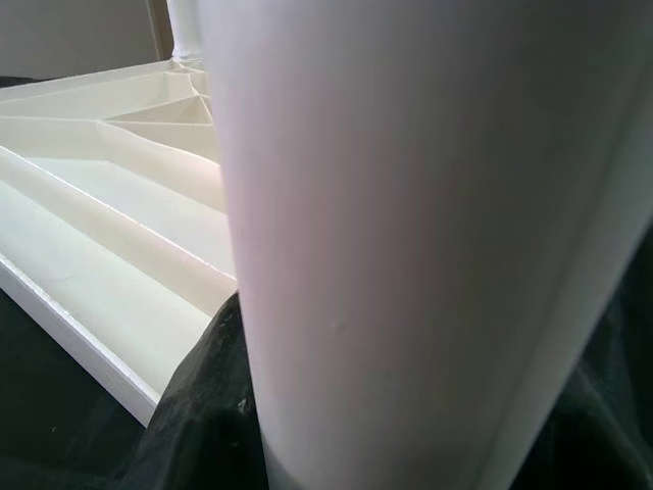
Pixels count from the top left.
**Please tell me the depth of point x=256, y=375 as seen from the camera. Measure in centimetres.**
6.2 cm.

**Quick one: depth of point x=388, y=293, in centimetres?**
5.5 cm.

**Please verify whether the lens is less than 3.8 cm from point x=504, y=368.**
No.

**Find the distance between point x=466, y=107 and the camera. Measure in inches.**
Depth: 1.7 in.

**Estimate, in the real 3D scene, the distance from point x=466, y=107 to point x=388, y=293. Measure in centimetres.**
roughly 2.5 cm

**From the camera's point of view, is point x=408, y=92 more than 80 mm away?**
No.

